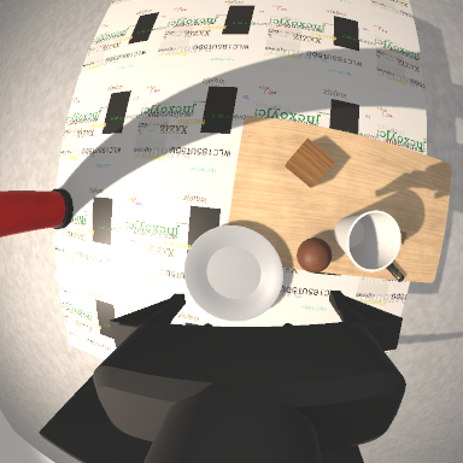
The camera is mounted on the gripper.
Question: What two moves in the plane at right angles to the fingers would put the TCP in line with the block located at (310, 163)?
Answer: Right by 73 mm, up by 130 mm

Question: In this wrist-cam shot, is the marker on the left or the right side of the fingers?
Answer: Right

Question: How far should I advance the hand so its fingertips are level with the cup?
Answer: 220 mm

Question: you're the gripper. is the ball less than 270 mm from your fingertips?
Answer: Yes

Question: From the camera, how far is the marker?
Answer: 399 mm

